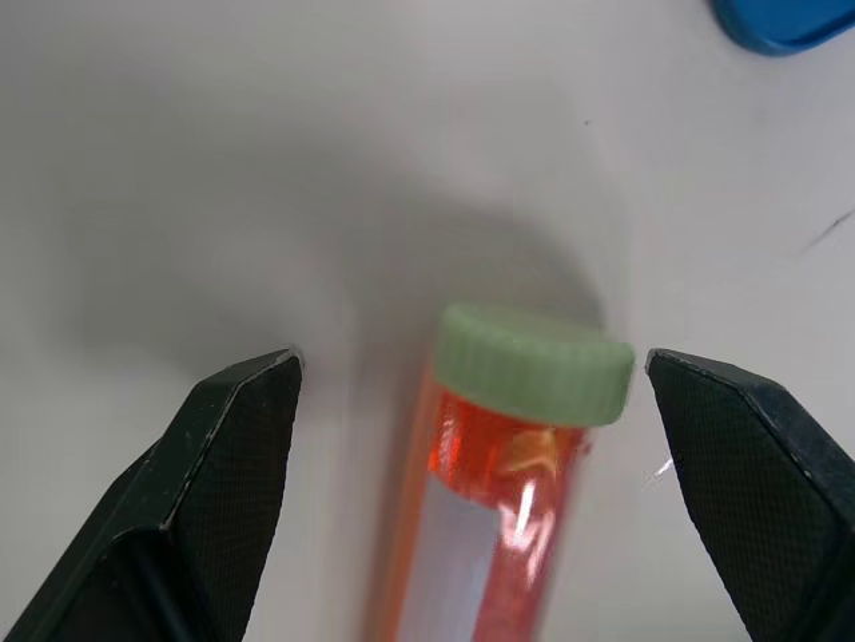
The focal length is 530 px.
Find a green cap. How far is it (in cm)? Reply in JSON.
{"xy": [529, 367], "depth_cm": 8.3}
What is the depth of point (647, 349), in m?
0.109
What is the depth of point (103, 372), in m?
0.091
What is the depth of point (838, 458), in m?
0.062
